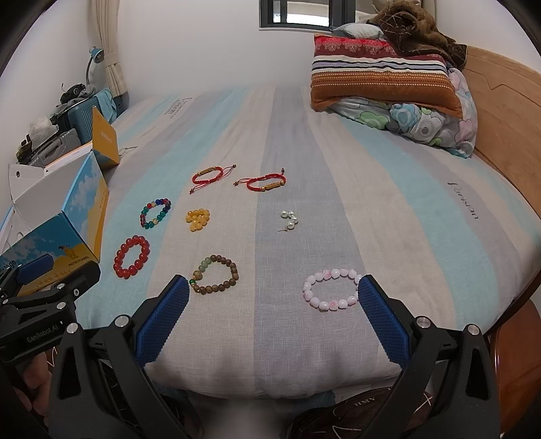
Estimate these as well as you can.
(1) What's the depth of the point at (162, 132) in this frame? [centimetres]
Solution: 67.9
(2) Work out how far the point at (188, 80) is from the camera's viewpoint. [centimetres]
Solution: 102.0
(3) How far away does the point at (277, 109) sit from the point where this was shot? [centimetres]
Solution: 81.9
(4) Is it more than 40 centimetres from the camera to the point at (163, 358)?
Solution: no
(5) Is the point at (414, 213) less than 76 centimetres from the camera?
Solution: yes
